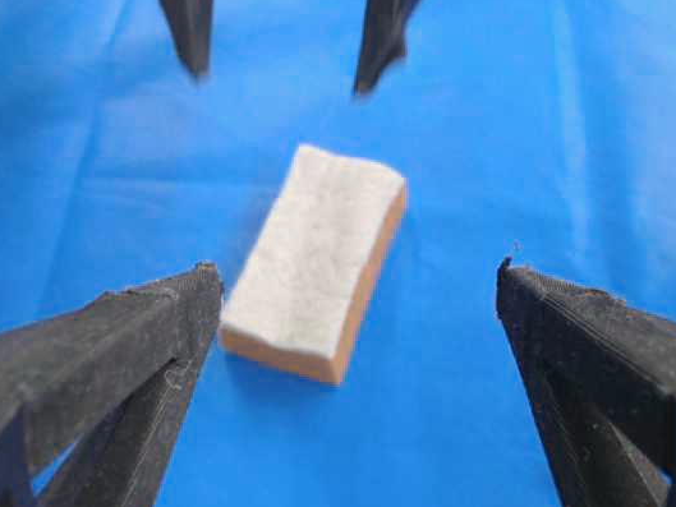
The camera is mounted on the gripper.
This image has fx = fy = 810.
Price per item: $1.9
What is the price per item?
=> $1.9 per item
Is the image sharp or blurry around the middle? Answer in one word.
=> Blurry
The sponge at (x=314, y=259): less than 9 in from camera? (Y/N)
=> N
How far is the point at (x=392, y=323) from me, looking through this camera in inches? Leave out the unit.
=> 14.9
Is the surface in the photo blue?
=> Yes, the surface is blue.
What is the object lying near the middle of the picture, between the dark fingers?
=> It is a rectangular block with a whitish top and orange-brown sides, which looks like a sponge.
